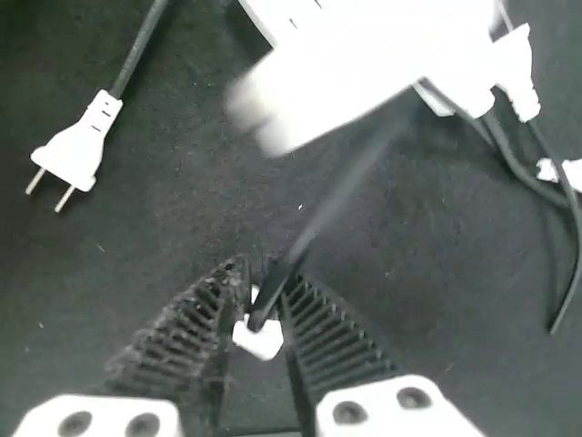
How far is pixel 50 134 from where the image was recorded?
0.566 feet

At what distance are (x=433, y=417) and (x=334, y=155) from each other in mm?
137

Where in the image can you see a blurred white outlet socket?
(365, 55)

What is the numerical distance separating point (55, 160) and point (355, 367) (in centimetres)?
14.3

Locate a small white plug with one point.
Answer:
[257, 338]

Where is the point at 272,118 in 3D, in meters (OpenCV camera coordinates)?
(-0.006, -0.042, 0.186)

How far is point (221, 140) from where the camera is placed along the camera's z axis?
7.26 inches

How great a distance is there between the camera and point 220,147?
185 millimetres

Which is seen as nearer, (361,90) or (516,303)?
(361,90)

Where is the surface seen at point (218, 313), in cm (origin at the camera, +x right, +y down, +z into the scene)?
(-1.7, 2.5, 10.3)

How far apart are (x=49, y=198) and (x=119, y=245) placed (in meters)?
0.035

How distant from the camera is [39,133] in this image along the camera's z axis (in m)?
0.172

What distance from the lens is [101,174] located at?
0.586 feet

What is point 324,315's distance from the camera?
0.339ft

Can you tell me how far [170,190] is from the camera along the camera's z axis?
0.185 meters

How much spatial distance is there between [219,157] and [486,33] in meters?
0.137

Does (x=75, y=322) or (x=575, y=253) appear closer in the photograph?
(x=75, y=322)

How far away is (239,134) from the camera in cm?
18.5

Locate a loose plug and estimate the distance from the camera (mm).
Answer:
(73, 155), 166 mm

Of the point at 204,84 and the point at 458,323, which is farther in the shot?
the point at 458,323
